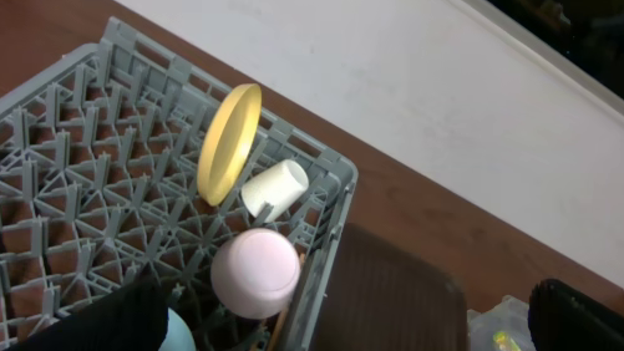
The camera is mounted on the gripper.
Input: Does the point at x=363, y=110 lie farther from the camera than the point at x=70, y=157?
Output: yes
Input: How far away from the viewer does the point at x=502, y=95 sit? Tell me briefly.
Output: It's roughly 0.746 meters from the lens.
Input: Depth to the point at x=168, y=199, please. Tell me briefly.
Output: Roughly 0.615 meters from the viewpoint.
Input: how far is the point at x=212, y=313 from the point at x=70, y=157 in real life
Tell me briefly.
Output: ~0.297 meters
